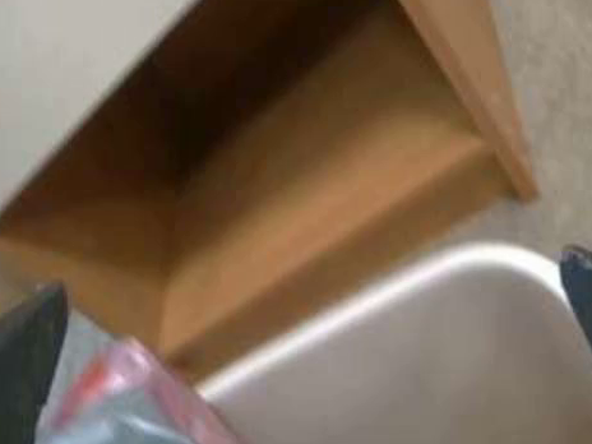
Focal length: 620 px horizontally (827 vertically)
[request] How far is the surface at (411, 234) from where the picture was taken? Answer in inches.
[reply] 22.9 in.
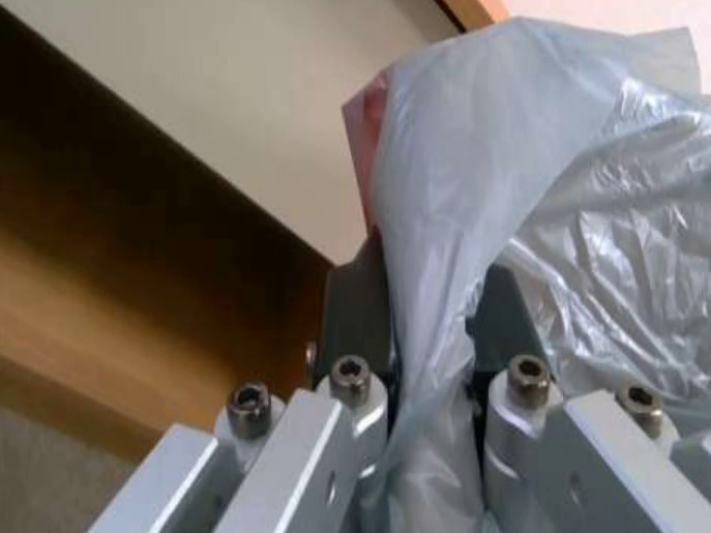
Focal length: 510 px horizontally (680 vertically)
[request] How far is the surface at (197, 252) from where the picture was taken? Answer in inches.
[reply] 23.0 in.
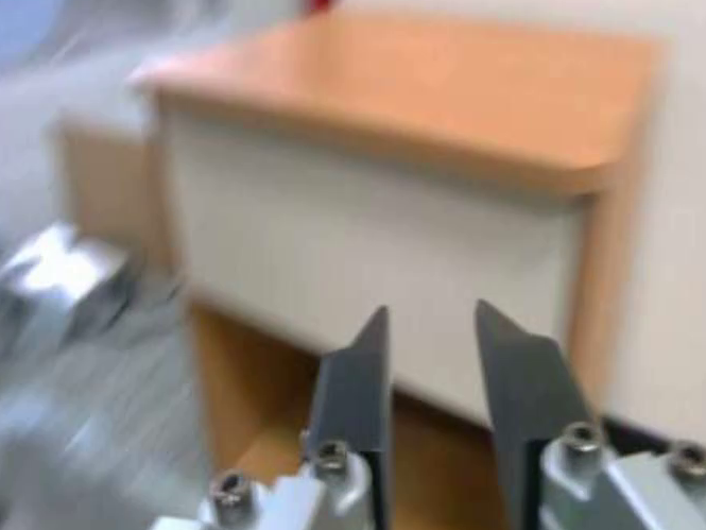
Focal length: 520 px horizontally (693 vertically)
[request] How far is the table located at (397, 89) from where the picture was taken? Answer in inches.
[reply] 16.2 in.
